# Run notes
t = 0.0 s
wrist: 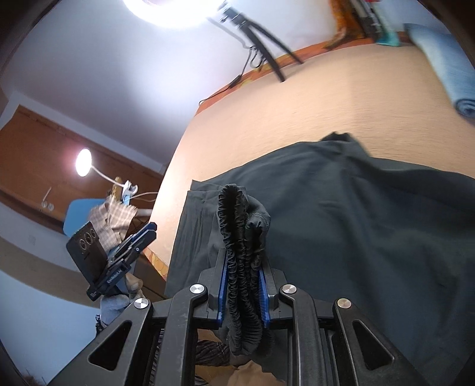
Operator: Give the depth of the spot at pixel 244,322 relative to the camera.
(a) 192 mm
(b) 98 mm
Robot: b
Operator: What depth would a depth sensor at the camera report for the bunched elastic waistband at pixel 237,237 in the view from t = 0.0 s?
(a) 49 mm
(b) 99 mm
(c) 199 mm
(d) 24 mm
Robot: b
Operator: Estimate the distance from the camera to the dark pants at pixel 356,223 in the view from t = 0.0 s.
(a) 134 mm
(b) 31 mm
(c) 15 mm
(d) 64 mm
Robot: a
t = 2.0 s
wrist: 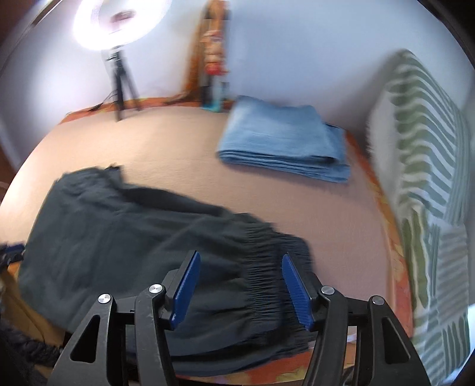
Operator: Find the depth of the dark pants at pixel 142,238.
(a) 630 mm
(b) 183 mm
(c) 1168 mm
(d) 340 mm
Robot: b
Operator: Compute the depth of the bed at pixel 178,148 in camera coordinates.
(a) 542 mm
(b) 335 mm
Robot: b
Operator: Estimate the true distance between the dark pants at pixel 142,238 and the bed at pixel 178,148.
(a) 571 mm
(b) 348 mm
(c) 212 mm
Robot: c
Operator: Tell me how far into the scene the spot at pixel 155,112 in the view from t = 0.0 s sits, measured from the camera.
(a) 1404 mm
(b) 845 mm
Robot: b
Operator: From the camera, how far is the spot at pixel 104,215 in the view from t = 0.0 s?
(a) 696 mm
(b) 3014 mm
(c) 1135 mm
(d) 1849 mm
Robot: a
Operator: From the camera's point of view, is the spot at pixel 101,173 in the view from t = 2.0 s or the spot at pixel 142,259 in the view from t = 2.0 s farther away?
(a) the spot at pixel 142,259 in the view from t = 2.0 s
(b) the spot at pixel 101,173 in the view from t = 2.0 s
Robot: b
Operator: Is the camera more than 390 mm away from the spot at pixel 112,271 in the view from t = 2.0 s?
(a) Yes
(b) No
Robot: b
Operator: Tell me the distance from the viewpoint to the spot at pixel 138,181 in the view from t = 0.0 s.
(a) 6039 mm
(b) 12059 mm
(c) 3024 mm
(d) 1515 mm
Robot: d
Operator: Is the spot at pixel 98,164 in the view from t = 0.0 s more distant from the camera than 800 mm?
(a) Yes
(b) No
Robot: a
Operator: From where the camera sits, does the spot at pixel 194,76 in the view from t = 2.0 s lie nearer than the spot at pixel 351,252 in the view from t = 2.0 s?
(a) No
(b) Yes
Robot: a
